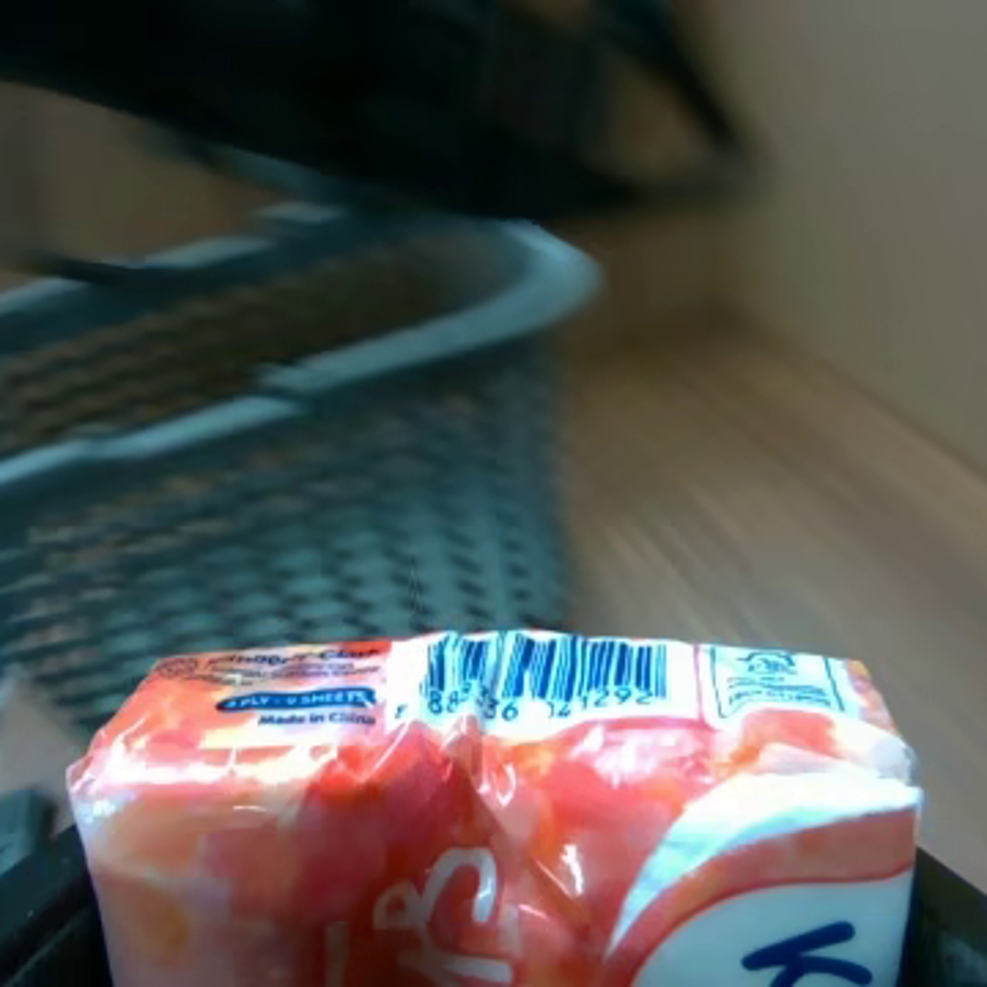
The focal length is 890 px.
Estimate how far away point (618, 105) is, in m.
0.19
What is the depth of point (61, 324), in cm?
62.5
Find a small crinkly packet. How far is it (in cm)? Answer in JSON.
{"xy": [516, 807], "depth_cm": 7.3}
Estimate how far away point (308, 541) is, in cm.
50.2
